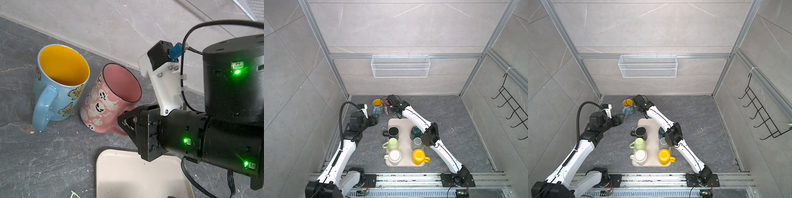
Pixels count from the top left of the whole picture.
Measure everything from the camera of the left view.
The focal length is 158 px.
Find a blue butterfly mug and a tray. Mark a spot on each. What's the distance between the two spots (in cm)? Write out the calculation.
Blue butterfly mug: at (60, 87), depth ≈ 24.0 cm
Tray: at (133, 180), depth ≈ 35.3 cm
Gap in the image plane ≈ 21.3 cm
Depth gap = 35.3 − 24.0 = 11.3 cm
Total distance = √(gap in the image plane² + depth gap²) = √(21.3² + 11.3²) = 24.1 cm
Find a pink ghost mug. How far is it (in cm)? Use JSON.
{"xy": [108, 100], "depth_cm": 27.3}
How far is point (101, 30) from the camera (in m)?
0.469
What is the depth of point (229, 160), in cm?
15.9
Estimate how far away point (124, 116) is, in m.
0.277
